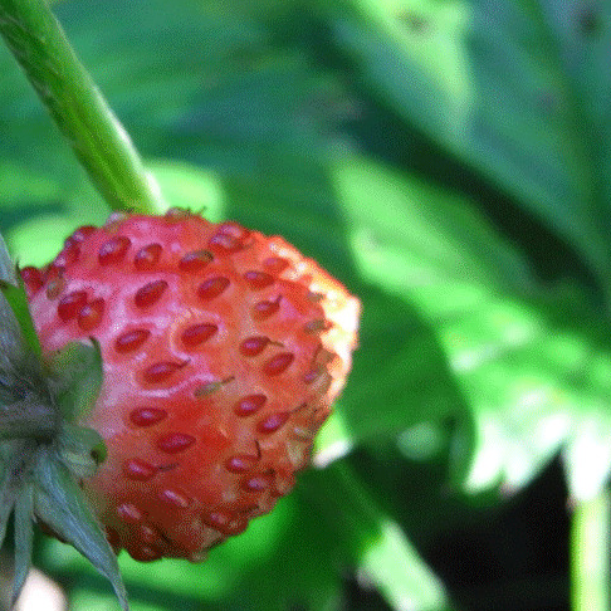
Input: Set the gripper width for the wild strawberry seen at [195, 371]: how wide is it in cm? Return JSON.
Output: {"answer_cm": 1.2}
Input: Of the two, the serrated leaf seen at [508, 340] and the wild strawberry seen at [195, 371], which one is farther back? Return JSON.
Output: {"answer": "serrated leaf"}
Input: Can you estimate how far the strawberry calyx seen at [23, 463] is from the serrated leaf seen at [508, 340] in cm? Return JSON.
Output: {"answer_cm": 3.2}
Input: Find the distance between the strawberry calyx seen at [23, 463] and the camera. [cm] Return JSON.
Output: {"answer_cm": 5.8}
